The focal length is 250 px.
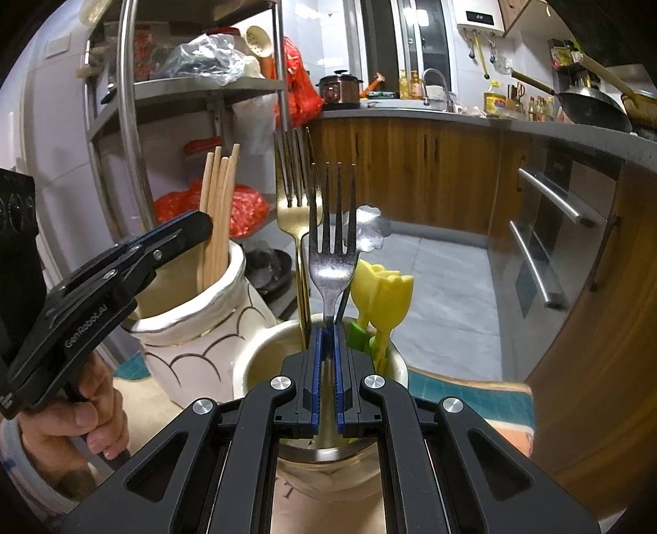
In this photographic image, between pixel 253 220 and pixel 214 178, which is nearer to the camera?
pixel 214 178

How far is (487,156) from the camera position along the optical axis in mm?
1071

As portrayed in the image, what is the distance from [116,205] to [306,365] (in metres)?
0.86

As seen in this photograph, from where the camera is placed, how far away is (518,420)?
15.4cm

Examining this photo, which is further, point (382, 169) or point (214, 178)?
point (382, 169)

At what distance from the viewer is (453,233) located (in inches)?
55.49

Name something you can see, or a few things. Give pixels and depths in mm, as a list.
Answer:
- gold fork (294, 197): 139 mm
- silver fork (331, 255): 126 mm
- cream round holder (255, 362): 116 mm
- white ceramic vase (192, 328): 98 mm

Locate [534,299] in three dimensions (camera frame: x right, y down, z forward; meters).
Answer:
(0.598, 0.081, 0.557)

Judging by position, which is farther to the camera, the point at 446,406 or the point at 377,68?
the point at 377,68

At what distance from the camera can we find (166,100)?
0.40 meters

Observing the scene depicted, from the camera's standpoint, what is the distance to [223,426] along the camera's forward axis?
0.207 ft

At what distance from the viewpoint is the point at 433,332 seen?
91.0cm

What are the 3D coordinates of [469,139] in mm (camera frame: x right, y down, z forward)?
(756, -709, 1069)

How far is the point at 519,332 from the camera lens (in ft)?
2.04

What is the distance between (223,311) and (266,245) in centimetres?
100.9

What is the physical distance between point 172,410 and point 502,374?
930 mm

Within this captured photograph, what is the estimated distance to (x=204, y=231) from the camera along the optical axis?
0.437 feet

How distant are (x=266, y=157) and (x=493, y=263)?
1.32 m
